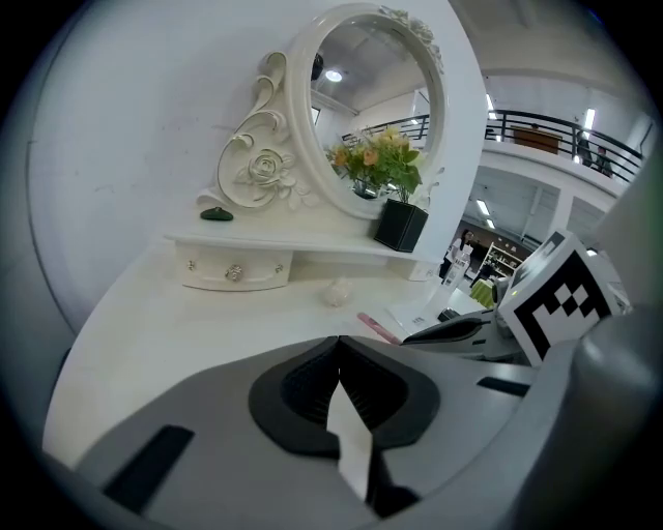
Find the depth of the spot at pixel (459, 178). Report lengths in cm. Depth: 62.0 cm.
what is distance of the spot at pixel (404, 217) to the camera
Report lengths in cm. About 35.5 cm.
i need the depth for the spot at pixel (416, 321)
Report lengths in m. About 0.277 m.
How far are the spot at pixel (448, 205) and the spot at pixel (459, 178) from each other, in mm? The distance is about 173 mm.
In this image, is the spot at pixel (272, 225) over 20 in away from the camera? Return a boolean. false
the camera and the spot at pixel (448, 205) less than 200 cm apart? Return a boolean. true
